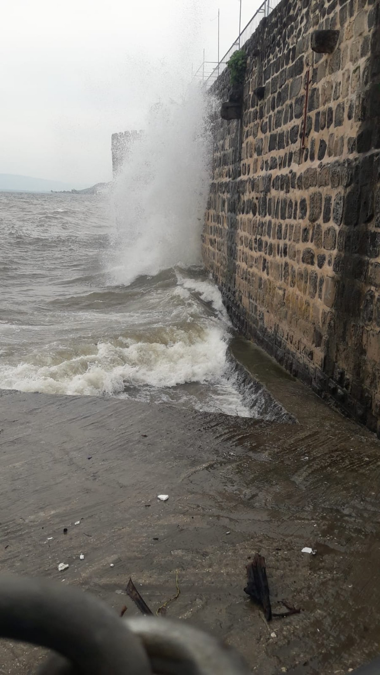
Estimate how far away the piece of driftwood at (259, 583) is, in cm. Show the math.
Edge pixels: (258, 553), (268, 621)
True size ≈ 32.1 cm
Size in the image = √((268 - 258)² + (621 - 553)²) = 69 px
Focal length ≈ 500 px
Depth = focal length × true size / size in the image = 500 × 32.1 / 69 = 232.6 cm
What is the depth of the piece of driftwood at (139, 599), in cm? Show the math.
Edge pixels: (129, 578), (152, 615)
True size ≈ 20.0 cm
Size in the image = √((152 - 129)² + (615 - 578)²) = 44 px
Depth = focal length × true size / size in the image = 500 × 20.0 / 44 = 227.3 cm
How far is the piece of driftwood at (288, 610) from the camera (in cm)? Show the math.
Edge pixels: (272, 612), (300, 612)
True size ≈ 12.5 cm
Size in the image = 300 - 272 = 28 px
Depth = focal length × true size / size in the image = 500 × 12.5 / 28 = 223.2 cm
